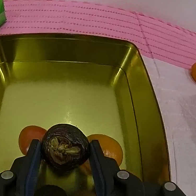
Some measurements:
Query: Which of the gold-coloured rectangular metal tin @ [138, 99] and the spot at [12, 132] is at the front, depth-wise?
Result: spot at [12, 132]
Query: Looking at this photo, what's the depth of the spot at [45, 138]? Answer in cm. Number only.
Result: 10.7
Query: What's the camera depth reading for the spot at [126, 189]? Answer in cm. Number only.
Result: 6.9
Query: Checking: how far is the spot at [15, 152] from my camera right now? Answer in cm. Number only.
Result: 13.5
Query: Is the gap between the camera and the spot at [109, 8] smaller than 20 cm? Write 1 for yes and 0 for no.
Result: 0
Query: Can you tell if the spot at [194, 63] is more than 20 cm away from the camera? Write 1 for yes and 0 for no.
Result: 1
Query: Range to the spot at [68, 173]? Answer in cm. Number only.
Result: 13.8
